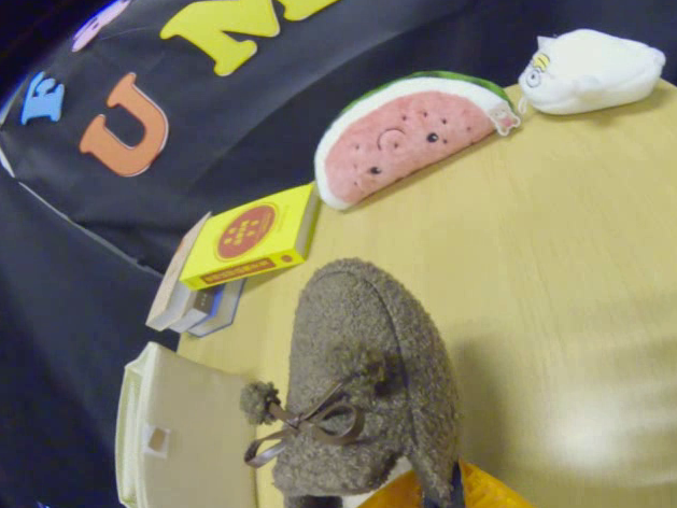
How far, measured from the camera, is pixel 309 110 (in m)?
0.737

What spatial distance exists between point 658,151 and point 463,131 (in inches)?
9.57

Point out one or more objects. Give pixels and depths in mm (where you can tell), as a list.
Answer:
- watermelon-slice plush [405, 135]: 426 mm
- fuzzy brown shoe [367, 371]
- white plush [592, 71]: 267 mm
- beige storage box [187, 440]: 339 mm
- wooden table [674, 276]: 171 mm

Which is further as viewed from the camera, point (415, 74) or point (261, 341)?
point (261, 341)

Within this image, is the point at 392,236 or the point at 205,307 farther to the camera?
the point at 205,307

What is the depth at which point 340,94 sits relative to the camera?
0.695m

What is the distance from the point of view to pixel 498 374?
236mm

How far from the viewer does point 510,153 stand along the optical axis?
39.0cm

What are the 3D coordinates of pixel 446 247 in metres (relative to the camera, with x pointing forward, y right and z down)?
(0.364, 0.115, -0.010)

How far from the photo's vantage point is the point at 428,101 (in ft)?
1.307

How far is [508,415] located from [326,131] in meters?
0.475

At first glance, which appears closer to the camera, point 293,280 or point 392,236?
point 392,236

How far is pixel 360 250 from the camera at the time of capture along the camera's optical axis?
476 millimetres

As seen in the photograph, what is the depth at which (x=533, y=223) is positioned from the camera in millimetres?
300

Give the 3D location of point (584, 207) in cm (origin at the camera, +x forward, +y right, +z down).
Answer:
(26.8, 22.6, -6.2)

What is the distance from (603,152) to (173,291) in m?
0.766

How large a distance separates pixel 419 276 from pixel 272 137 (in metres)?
0.625

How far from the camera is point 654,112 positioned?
0.267m
